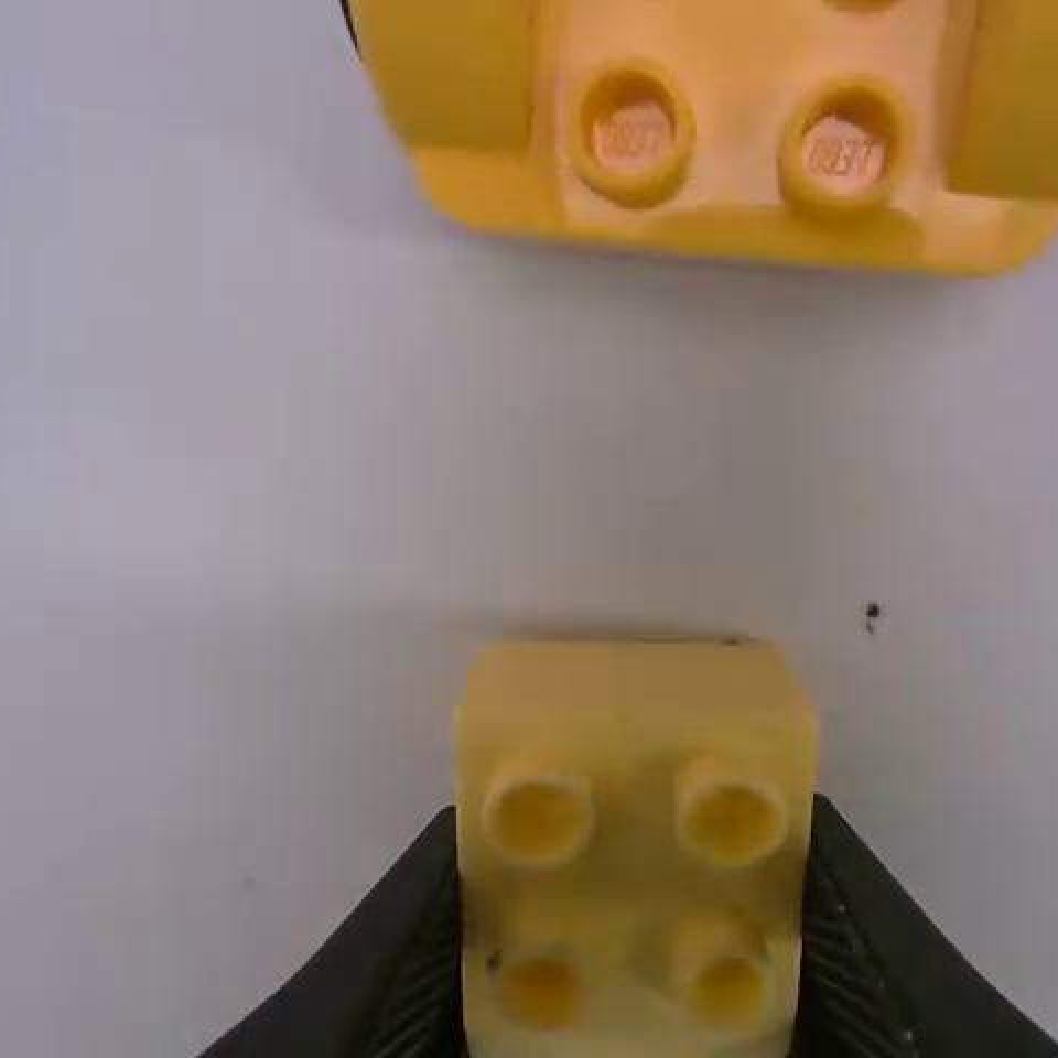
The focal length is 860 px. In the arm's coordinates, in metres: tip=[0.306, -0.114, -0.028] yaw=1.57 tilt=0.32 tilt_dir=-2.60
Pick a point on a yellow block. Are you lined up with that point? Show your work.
Yellow block: pixel (631, 708)
Where the gripper would land: (631, 849)
Error right in the picture: about 0.003 m
Error up in the picture: about 0.023 m
Picture right, in the arm's axes = (cos(yaw), sin(yaw)) = (cos(1.57), sin(1.57)) = (0.001, 1.000)
Picture up, in the arm's axes = (-sin(yaw), cos(yaw)) = (-1.000, 0.001)
Move = error right * picture right + error up * picture up = 0.003 * (0.001, 1.000) + 0.023 * (-1.000, 0.001) = (-0.023, 0.003) m
Goal = tip + move = (0.306, -0.114) + (-0.023, 0.003) = (0.283, -0.111) m
Distance to move = sqrt((-0.023)^2 + 0.003^2) = 0.023 m
Lined up (within 0.02 m)? 0.023 >= 0.02, so no
